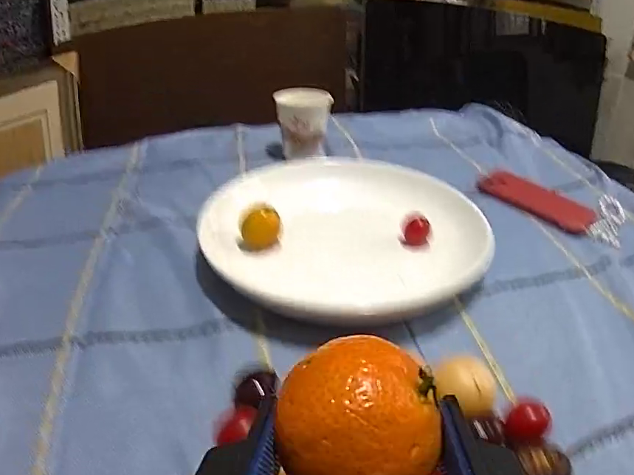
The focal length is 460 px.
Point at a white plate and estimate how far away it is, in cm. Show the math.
Pixel: (342, 265)
Edge pixels: (198, 241), (494, 241)
Size in the image = 494 - 198 = 296 px
True size: about 24.7 cm
Distance = focal length * true size / size in the image = 460 * 24.7 / 296 = 38.4 cm
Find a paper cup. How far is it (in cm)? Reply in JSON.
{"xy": [305, 108], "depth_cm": 51.7}
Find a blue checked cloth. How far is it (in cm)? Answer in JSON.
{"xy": [75, 291], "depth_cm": 34.4}
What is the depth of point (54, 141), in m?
1.04
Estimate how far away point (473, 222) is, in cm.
41.0
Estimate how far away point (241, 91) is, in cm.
122.3
